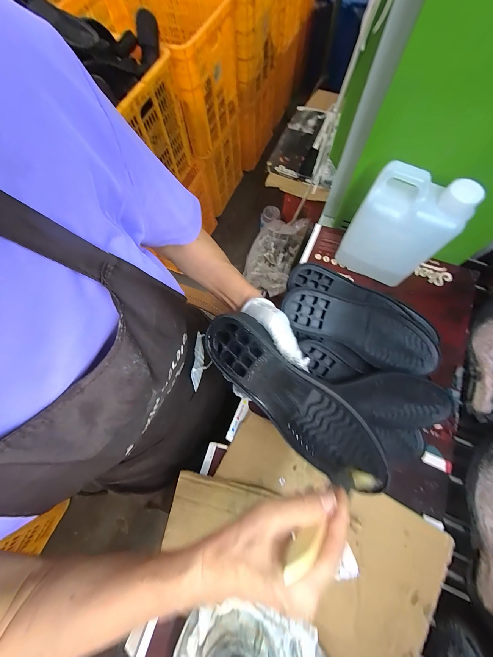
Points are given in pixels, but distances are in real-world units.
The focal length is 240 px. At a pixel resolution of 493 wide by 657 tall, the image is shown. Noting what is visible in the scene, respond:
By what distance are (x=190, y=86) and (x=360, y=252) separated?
1.072 metres

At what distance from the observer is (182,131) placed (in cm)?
104.6

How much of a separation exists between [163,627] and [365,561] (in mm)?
281

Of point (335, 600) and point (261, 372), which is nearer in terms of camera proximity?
point (261, 372)

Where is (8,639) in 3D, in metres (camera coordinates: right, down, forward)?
(-0.191, 0.250, 0.197)

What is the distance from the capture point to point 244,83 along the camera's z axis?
123.8cm

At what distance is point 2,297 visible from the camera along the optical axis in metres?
0.145

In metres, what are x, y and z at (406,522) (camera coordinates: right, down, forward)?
(0.219, 0.265, 0.333)

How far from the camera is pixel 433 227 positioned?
1.058ft

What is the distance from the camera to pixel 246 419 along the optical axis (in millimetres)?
381

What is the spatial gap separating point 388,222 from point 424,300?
0.649 feet

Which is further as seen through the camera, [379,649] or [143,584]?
[379,649]

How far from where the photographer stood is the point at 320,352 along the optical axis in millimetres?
364

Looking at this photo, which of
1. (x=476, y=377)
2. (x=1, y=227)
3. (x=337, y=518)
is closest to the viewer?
(x=1, y=227)

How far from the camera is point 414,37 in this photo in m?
0.206

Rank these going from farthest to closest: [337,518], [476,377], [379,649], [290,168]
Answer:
[290,168]
[476,377]
[379,649]
[337,518]

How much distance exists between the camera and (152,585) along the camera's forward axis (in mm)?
198

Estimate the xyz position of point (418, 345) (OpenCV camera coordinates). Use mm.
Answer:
(265, 26, 371)

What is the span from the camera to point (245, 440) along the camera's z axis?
1.223 feet

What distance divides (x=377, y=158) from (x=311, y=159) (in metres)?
0.871

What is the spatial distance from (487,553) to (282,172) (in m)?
1.309

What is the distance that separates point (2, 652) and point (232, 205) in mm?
1854
